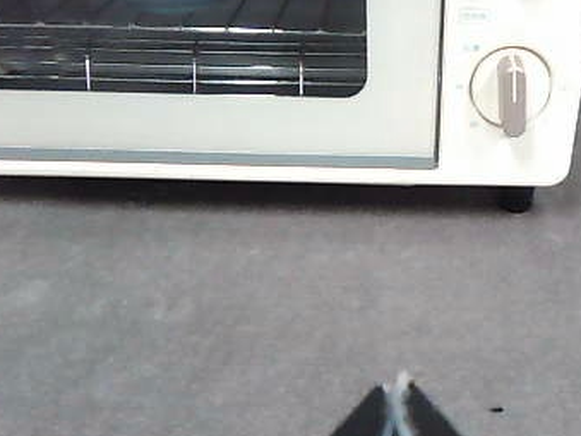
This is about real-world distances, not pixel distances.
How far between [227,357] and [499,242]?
15.1 centimetres

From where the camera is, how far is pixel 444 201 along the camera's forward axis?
413 mm

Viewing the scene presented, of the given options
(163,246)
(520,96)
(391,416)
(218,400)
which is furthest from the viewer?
(163,246)

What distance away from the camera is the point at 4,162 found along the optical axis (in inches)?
15.77

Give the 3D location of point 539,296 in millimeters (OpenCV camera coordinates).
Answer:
(113, 35, 340)

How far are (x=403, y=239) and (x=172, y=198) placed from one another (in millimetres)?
128

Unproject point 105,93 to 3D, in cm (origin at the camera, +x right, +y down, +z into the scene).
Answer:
(-8.5, -5.7, 37.9)

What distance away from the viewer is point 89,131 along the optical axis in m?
0.39

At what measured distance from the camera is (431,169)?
0.38 m

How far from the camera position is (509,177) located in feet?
1.21

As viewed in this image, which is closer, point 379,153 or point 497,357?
point 497,357

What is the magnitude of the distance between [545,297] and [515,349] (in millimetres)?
41

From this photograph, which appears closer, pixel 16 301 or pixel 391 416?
pixel 391 416

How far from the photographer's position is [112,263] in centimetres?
37.9

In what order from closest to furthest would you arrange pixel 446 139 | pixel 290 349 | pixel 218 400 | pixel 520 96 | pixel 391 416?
pixel 391 416, pixel 218 400, pixel 290 349, pixel 520 96, pixel 446 139

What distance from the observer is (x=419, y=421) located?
0.362ft

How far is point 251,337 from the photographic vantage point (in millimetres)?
328

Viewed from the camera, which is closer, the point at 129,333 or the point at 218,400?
the point at 218,400

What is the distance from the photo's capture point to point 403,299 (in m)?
0.34

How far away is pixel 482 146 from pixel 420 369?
0.392 feet

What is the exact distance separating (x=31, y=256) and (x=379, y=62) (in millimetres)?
187

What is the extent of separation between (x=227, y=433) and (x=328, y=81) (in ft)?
0.55

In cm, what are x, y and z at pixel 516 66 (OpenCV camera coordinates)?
(10.0, -6.8, 33.8)
